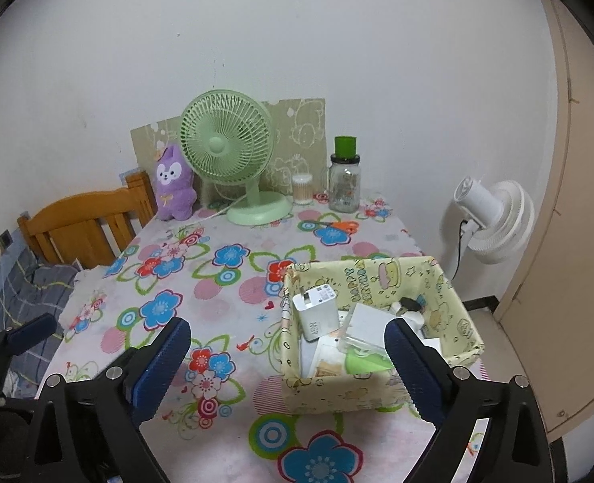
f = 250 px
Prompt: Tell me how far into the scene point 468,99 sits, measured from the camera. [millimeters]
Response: Roughly 552mm from the viewpoint.

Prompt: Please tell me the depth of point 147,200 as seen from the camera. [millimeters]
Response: 670mm from the camera.

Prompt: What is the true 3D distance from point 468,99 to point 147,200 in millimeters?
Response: 1085mm or so.

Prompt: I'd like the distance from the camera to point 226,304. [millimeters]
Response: Somewhere near 373mm.

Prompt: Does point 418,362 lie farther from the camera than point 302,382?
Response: no

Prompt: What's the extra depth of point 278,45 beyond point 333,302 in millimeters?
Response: About 233mm further away.

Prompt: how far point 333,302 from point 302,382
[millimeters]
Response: Close to 111mm.

